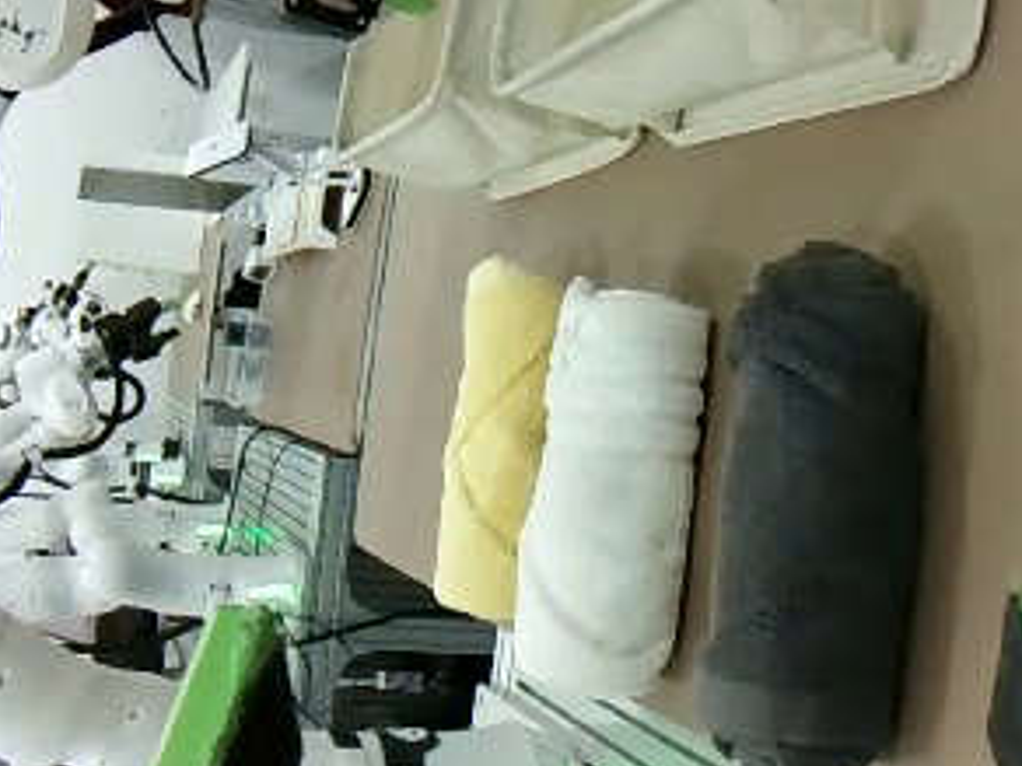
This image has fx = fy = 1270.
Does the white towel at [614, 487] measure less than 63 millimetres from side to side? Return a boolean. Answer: false
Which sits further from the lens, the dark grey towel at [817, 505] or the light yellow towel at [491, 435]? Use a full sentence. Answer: Depth comparison of the light yellow towel at [491, 435] and the dark grey towel at [817, 505]: the farther is the light yellow towel.
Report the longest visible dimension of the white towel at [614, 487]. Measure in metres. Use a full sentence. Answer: Measured along its longest side, the white towel at [614, 487] is about 0.21 metres.
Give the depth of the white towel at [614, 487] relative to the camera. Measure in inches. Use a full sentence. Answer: Measured from the camera, the white towel at [614, 487] is 25 inches away.
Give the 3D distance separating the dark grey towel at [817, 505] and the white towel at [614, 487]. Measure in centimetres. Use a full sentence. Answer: In the real scene, the dark grey towel at [817, 505] and the white towel at [614, 487] are separated by 18 centimetres, point to point.
